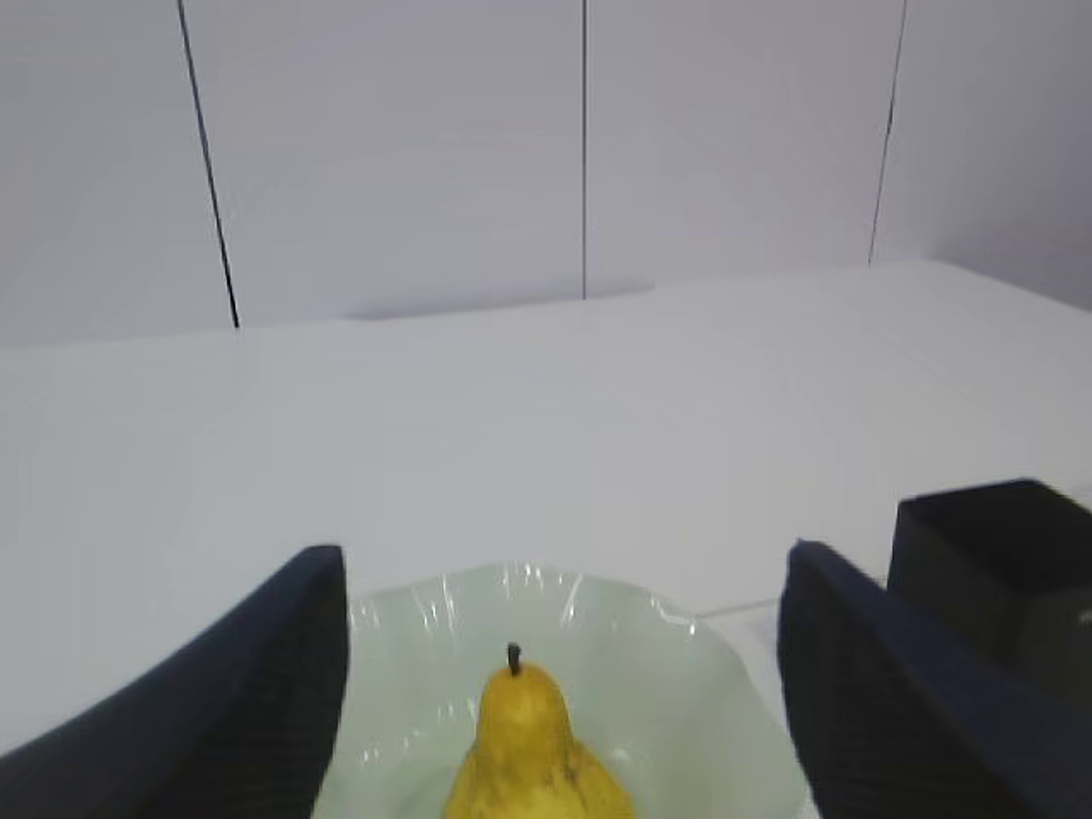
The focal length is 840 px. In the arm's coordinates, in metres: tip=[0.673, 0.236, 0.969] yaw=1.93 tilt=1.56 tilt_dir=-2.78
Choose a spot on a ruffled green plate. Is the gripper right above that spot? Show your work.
Ruffled green plate: pixel (666, 703)
Spot straight below the gripper: below the image
Gap right in the image ≈ 0.053 m
Gap up in the image ≈ 0.185 m
Image right, in the arm's axes = (cos(yaw), sin(yaw)) = (cos(1.93), sin(1.93)) = (-0.352, 0.936)
Image up, in the arm's axes = (-sin(yaw), cos(yaw)) = (-0.936, -0.352)
Move = gap right × image right + gap up × image up = 0.053 × (-0.352, 0.936) + 0.185 × (-0.936, -0.352) = (-0.192, -0.016) m
Target = tip + move = (0.673, 0.236) + (-0.192, -0.016) = (0.481, 0.220) m
Distance to move = √((-0.192)² + (-0.016)²) = 0.193 m
Lined up (within 0.02 m)? 0.193 ≥ 0.02, so no
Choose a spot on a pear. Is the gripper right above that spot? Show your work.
Pear: pixel (524, 768)
Spot straight below the gripper: below the image
Gap right in the image ≈ -0.007 m
Gap up in the image ≈ 0.113 m
Image right, in the arm's axes = (cos(yaw), sin(yaw)) = (cos(1.93), sin(1.93)) = (-0.352, 0.936)
Image up, in the arm's axes = (-sin(yaw), cos(yaw)) = (-0.936, -0.352)
Move = gap right × image right + gap up × image up = -0.007 × (-0.352, 0.936) + 0.113 × (-0.936, -0.352) = (-0.103, -0.046) m
Target = tip + move = (0.673, 0.236) + (-0.103, -0.046) = (0.570, 0.190) m
Distance to move = √((-0.103)² + (-0.046)²) = 0.113 m
Lined up (within 0.02 m)? 0.113 ≥ 0.02, so no
